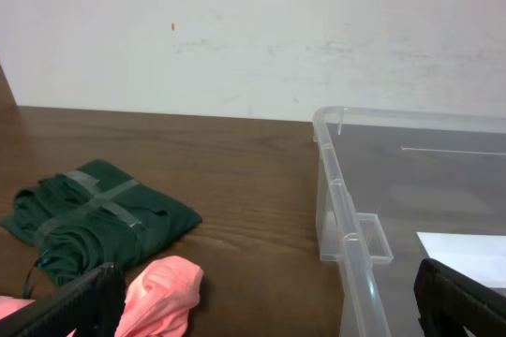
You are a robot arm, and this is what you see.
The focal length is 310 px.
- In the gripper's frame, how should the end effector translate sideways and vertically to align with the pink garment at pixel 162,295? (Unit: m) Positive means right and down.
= -0.065, 0.089
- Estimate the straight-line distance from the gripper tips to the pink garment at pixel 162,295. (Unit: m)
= 0.131
